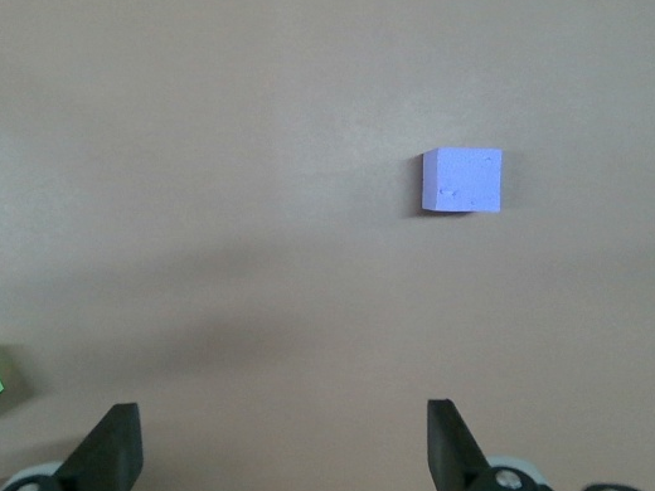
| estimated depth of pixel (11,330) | 51 centimetres |
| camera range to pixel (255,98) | 50 centimetres |
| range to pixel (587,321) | 53 centimetres |
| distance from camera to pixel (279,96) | 50 centimetres |
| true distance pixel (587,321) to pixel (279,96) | 41 centimetres |
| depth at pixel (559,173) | 52 centimetres |
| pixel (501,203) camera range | 52 centimetres |
